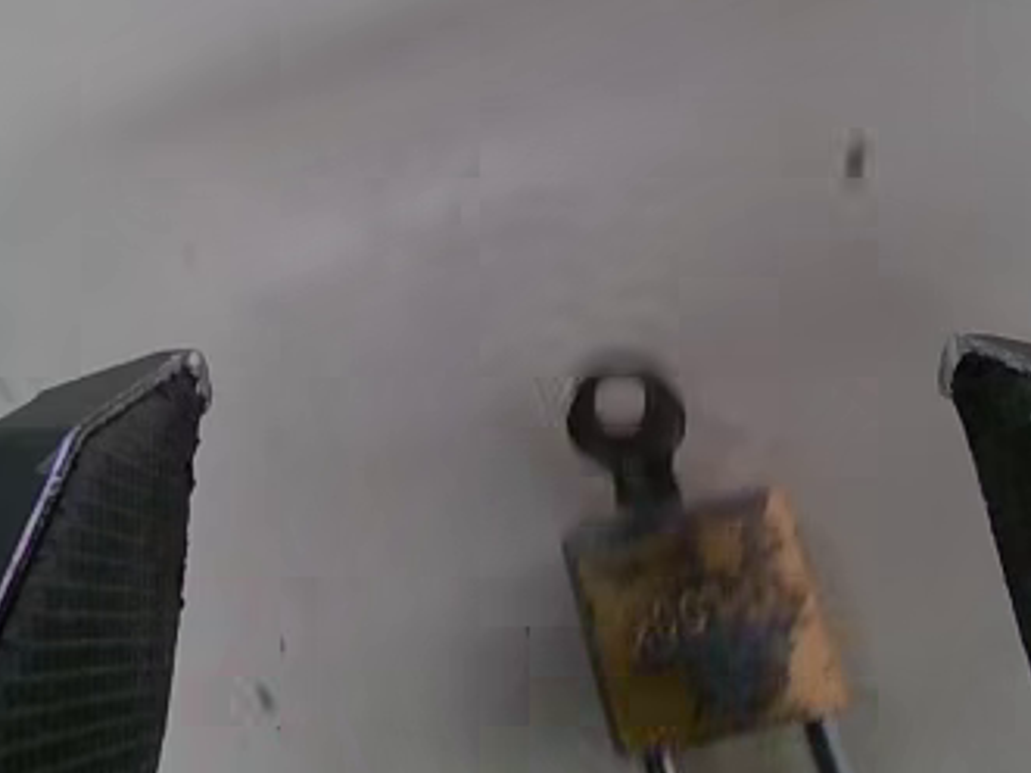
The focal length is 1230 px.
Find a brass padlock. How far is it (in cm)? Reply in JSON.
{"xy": [699, 593], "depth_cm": 12.0}
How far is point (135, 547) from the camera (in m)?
0.083
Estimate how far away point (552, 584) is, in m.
0.130
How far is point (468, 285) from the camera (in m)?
0.143
